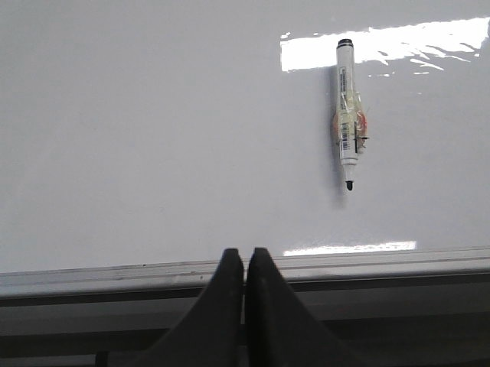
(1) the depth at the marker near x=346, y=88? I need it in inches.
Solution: 13.0 in
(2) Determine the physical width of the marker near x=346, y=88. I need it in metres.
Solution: 0.016 m
